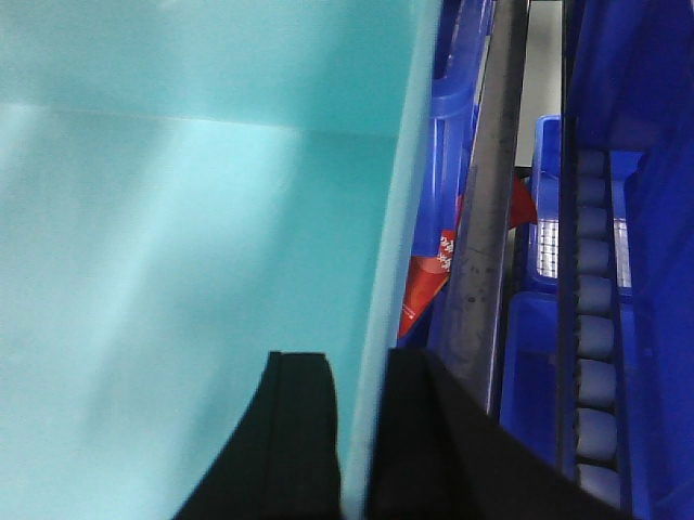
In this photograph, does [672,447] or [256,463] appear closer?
[256,463]

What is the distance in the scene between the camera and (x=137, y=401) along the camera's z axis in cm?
21.1

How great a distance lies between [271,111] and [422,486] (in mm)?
176

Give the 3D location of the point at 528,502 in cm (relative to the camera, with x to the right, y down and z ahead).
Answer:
(2.2, 3.1, 6.5)

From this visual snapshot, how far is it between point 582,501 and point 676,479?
0.32m

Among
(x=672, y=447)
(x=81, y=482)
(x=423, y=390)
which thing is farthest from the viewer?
(x=672, y=447)

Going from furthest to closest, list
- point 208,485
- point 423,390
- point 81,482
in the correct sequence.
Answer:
point 81,482 > point 423,390 > point 208,485

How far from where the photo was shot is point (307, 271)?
0.702ft

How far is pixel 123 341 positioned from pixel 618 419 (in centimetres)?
29.5

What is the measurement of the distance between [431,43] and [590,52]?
1.080ft

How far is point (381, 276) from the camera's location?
0.12 metres

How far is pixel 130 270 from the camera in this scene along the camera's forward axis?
0.706ft

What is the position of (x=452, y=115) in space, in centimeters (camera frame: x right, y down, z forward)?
(4.9, -5.9, 24.9)

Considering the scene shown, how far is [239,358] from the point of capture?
21.1 cm

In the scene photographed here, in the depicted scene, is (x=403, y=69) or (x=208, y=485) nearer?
(x=208, y=485)

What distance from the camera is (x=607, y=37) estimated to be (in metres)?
0.39

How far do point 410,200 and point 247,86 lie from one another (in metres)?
0.12

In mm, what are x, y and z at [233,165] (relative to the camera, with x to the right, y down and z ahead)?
(-48, -33, 229)

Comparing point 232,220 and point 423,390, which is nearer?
point 423,390

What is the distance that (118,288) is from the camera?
21.5cm

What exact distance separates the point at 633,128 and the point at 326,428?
0.45 m

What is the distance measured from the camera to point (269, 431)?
8.5 centimetres

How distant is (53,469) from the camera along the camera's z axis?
20.6 cm
